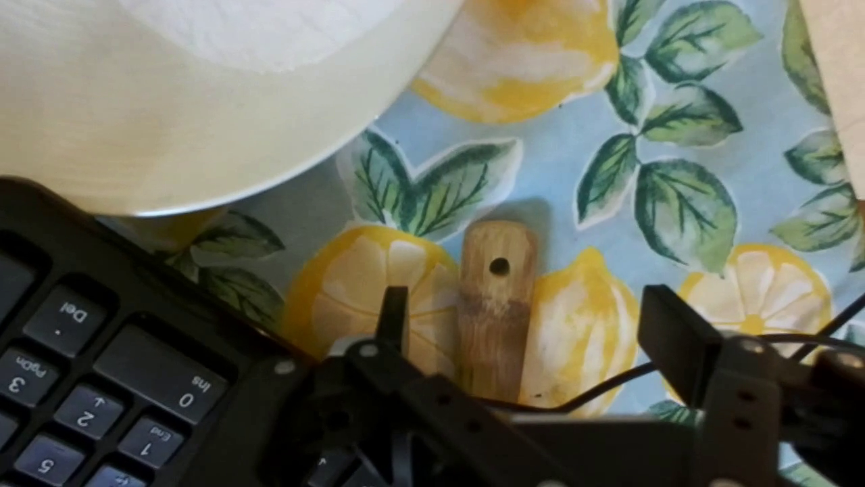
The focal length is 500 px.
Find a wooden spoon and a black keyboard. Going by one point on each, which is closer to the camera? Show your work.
Wooden spoon: at (497, 304), depth ≈ 18.1 cm
Black keyboard: at (121, 385), depth ≈ 13.8 cm
Comparison: 13.8 < 18.1
Closer to the camera: black keyboard
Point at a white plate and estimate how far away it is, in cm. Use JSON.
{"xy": [269, 134], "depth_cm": 14.2}
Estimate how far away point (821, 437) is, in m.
0.114
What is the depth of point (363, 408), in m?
0.116
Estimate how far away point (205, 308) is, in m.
0.142
